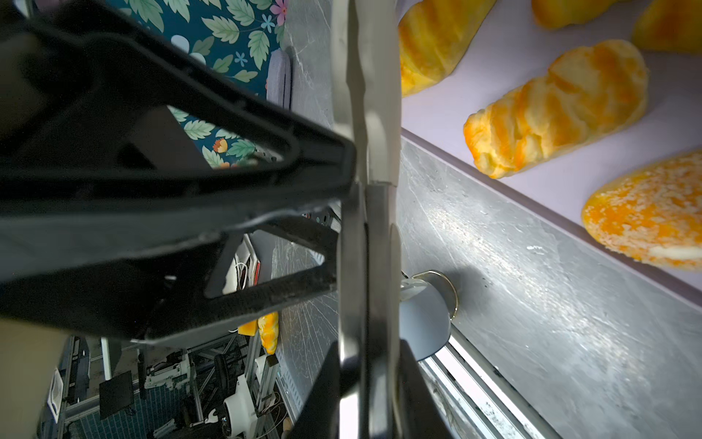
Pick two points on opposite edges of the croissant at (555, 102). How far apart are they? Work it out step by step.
Actual size ~ 5.4 cm
Opposite edges: (544, 75), (574, 149)
Size in the image = sqrt((574 - 544)**2 + (149 - 75)**2) = 80 px
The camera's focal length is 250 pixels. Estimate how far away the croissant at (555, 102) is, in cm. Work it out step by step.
Distance from the camera = focal length * actual size / size in the image = 250 * 5.4 / 80 = 16.9 cm
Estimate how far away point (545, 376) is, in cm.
22.5
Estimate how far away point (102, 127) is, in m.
0.061
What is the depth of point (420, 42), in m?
0.241
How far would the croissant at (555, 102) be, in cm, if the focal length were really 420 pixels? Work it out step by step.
Distance from the camera = focal length * actual size / size in the image = 420 * 5.4 / 80 = 28.4 cm
